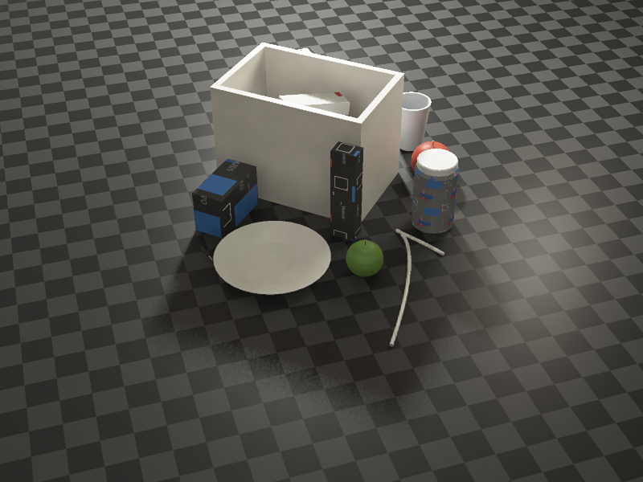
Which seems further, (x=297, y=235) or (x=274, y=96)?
(x=274, y=96)

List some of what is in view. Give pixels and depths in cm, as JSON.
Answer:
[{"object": "box", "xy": [225, 198], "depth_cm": 169.4}, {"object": "plate", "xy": [272, 257], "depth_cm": 168.8}]

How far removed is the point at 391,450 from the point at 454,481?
99mm

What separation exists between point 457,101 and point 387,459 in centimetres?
103.0

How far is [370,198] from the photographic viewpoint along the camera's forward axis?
5.877 ft

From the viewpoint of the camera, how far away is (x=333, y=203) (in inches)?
66.99

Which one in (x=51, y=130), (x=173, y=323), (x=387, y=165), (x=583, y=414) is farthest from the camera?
(x=51, y=130)

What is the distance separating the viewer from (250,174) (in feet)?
5.776

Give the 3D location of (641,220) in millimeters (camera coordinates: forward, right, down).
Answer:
(1781, 598, -38)

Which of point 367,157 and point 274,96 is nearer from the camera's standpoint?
point 367,157

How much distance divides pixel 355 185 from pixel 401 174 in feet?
0.872

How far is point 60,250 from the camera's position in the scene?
5.616ft

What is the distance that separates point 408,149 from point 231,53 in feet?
1.952

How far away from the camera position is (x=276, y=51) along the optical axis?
1858 mm

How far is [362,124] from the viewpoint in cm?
163.7

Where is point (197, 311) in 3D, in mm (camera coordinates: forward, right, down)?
(1582, -206, 117)

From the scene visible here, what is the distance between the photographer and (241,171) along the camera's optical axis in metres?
1.760

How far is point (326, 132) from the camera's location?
167.7 centimetres
